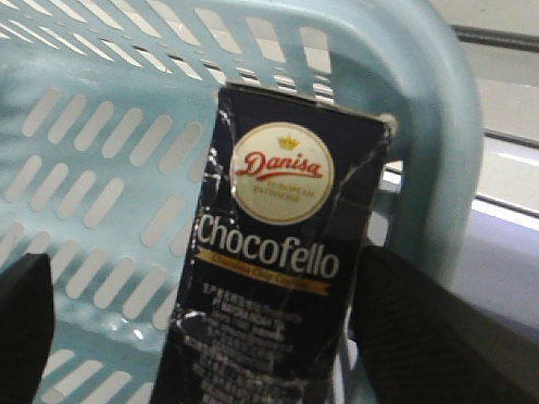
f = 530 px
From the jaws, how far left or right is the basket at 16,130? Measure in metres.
Left 0.109 metres.
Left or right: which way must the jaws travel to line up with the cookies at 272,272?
Right.
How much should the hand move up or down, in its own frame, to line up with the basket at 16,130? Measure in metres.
Down 0.030 metres.
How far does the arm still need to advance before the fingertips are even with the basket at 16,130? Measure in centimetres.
20.6 centimetres.
